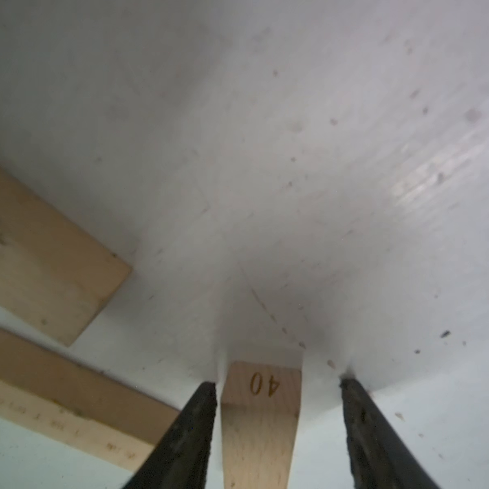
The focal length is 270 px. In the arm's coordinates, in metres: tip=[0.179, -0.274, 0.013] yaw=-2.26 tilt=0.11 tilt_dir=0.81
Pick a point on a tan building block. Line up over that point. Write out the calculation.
Tan building block: pixel (260, 423)
Where the gripper would land: (282, 395)
Offset right in the picture ~ -0.006 m
Offset up in the picture ~ 0.003 m
Picture right, in the arm's axes = (cos(yaw), sin(yaw)) = (cos(-2.26), sin(-2.26)) = (-0.636, -0.772)
Picture up, in the arm's axes = (-sin(yaw), cos(yaw)) = (0.772, -0.636)
Move = offset right * picture right + offset up * picture up = -0.006 * (-0.636, -0.772) + 0.003 * (0.772, -0.636) = (0.006, 0.003) m
Target = tip + move = (0.179, -0.274) + (0.006, 0.003) = (0.185, -0.271) m
Distance to move = sqrt(0.006**2 + 0.003**2) = 0.007 m
Already lined up (within 0.02 m)? 0.007 < 0.02, so yes
